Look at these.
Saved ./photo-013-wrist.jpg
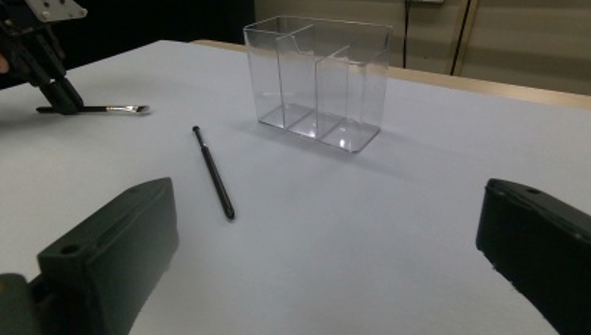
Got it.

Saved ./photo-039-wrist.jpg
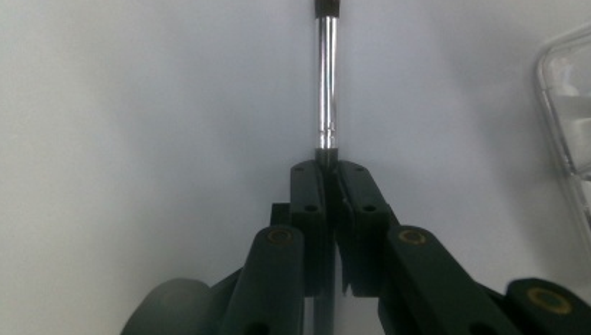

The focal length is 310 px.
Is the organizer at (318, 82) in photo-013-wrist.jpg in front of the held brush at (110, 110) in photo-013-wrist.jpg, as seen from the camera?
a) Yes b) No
a)
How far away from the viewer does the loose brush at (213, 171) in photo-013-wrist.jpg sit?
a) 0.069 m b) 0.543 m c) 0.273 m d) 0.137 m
c)
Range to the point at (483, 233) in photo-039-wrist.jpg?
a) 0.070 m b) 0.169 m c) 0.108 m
c)
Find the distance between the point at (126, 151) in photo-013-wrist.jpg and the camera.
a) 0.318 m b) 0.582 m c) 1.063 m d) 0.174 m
a)
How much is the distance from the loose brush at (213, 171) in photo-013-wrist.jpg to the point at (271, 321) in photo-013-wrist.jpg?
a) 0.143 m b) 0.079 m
a)
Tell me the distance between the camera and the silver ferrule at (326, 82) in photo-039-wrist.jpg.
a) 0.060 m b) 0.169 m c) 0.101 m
c)
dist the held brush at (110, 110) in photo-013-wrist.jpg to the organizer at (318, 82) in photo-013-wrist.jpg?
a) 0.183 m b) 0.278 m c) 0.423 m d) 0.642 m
b)
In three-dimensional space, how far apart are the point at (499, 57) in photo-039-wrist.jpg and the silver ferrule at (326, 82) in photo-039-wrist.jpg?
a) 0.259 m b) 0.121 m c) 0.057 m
c)
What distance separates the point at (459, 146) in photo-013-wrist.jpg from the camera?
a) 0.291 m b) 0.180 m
a)
